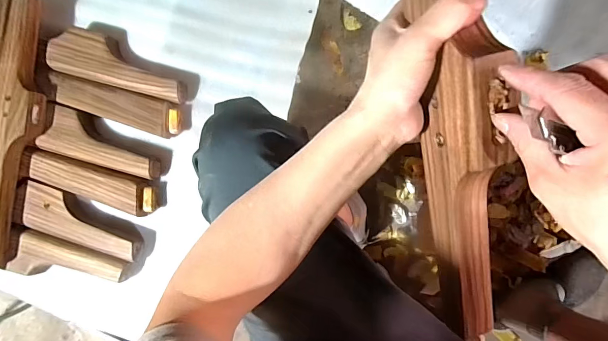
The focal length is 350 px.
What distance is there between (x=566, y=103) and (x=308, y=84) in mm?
673

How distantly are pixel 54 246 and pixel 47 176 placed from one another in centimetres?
14.1

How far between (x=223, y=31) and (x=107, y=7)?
0.256 metres

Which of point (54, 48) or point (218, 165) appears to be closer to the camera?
point (218, 165)

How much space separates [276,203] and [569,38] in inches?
23.70

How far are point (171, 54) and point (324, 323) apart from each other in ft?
1.916

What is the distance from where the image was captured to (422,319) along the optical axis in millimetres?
420

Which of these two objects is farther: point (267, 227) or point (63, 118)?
point (63, 118)

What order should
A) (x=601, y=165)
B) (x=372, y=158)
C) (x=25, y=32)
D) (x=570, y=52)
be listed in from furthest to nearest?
1. (x=25, y=32)
2. (x=570, y=52)
3. (x=372, y=158)
4. (x=601, y=165)

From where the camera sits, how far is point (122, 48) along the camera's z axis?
704 mm

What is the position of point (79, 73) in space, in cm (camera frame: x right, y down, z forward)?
(-44.2, -19.2, 69.3)

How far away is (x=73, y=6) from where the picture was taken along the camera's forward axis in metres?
0.738

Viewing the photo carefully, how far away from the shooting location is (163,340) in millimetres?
274

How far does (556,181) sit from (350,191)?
146 millimetres

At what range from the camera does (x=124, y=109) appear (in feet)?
2.225

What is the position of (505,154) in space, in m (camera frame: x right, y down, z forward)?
(0.149, -0.012, 0.260)

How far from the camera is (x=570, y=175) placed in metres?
0.199

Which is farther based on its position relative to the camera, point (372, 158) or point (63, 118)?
point (63, 118)

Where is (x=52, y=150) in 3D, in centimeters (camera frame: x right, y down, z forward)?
(-49.3, -3.8, 68.9)

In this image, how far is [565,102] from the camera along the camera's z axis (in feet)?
0.636

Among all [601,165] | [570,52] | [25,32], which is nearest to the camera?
[601,165]

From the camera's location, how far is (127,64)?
0.688m

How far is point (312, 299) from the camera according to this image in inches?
15.17
